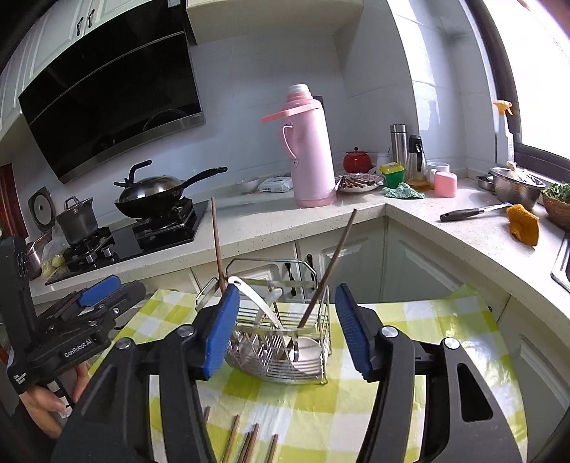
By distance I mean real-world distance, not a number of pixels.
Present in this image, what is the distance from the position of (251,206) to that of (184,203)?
264 mm

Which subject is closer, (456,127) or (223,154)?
(456,127)

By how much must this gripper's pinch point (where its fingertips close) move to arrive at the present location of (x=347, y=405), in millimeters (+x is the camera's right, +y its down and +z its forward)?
(80, 191, 93)

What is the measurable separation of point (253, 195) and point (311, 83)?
2.187ft

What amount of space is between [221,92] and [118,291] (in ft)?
3.421

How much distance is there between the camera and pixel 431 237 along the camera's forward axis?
16.73 inches

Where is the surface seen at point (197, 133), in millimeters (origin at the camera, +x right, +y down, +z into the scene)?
(-430, -492, 918)

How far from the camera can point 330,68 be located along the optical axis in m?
0.910

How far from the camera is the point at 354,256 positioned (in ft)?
2.189

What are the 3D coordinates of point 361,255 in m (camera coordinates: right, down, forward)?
(0.237, 0.063, 0.670)

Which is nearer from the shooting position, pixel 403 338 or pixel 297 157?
pixel 403 338

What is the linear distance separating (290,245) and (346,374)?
14.92 inches

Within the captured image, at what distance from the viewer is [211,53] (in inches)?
29.88

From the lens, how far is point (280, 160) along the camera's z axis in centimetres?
106.5

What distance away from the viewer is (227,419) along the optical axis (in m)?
0.221

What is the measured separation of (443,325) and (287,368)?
278mm

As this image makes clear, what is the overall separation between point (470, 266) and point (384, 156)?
22.84 inches

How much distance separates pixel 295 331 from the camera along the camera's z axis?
0.197 m

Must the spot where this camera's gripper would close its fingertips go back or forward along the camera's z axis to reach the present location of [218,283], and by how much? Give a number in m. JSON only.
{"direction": "forward", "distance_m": 0.155}

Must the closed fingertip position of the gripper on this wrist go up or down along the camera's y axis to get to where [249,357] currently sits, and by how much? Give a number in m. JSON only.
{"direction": "down", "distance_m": 0.136}

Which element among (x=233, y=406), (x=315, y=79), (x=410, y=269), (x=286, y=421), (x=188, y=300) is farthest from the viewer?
(x=315, y=79)

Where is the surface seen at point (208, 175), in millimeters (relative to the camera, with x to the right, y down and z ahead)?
(-246, -191, 652)

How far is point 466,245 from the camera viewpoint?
1.065 ft

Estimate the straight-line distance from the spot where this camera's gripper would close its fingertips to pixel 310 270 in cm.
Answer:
52.6

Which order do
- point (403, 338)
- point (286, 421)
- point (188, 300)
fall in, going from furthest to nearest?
1. point (188, 300)
2. point (286, 421)
3. point (403, 338)

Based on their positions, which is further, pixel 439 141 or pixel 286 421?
pixel 439 141

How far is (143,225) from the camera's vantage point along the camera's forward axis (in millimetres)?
668
